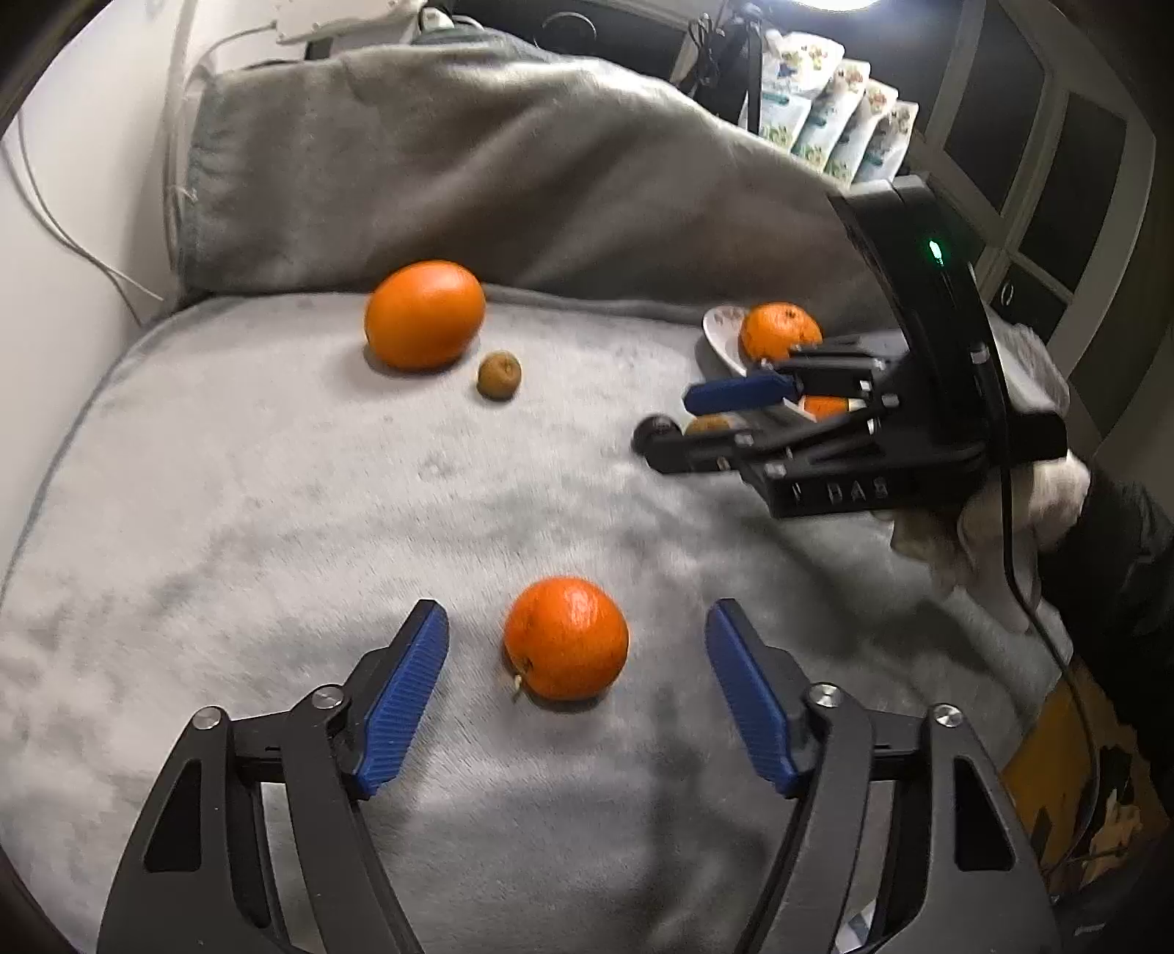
<question>Edge to edge, how wide is the brown fruit (mm)? Answer in a sentence.</question>
<answer>It's about 26 mm across.</answer>
<question>Range to the brown fruit (mm)? Tell me briefly.</question>
<answer>Estimated at 237 mm.</answer>
